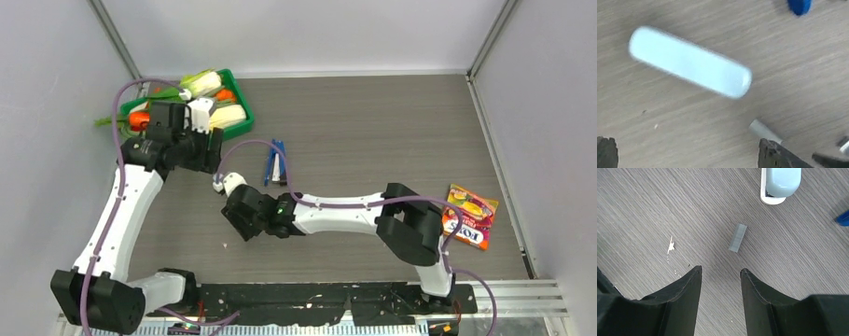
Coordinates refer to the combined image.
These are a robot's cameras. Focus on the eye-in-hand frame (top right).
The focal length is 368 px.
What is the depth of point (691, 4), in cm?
33.0
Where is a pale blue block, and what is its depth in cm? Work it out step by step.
Location: (689, 63)
Endpoints: (630, 38), (749, 86)
Size in the image = √((749 - 630)² + (86 - 38)²) = 128 px
Physical size ≈ 10.4 cm
Depth = focal length × physical size / size in the image = 368 × 10.4 / 128 = 29.9 cm
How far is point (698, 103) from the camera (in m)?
0.345
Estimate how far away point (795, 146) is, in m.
0.356
